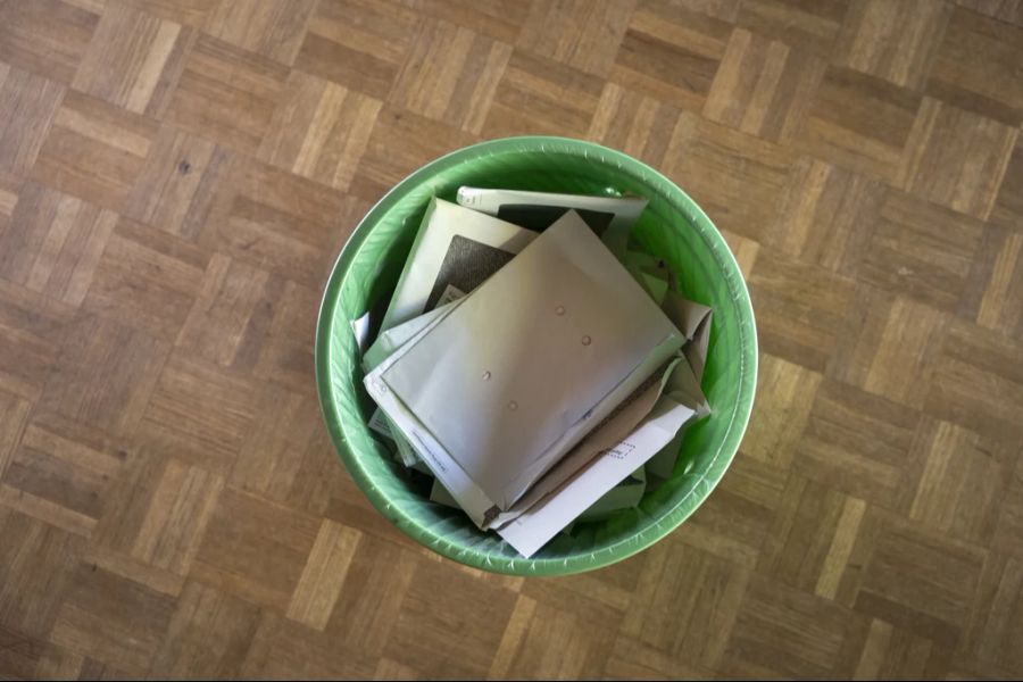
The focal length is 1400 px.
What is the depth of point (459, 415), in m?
0.958
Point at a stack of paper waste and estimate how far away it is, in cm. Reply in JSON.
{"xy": [537, 362], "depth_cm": 96.5}
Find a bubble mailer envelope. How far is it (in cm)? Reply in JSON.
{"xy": [523, 366], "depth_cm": 96.5}
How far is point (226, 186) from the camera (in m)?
1.110
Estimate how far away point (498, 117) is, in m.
1.110
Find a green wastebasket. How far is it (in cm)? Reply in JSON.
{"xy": [654, 232], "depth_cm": 98.3}
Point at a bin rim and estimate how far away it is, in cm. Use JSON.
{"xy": [675, 507], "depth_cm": 88.6}
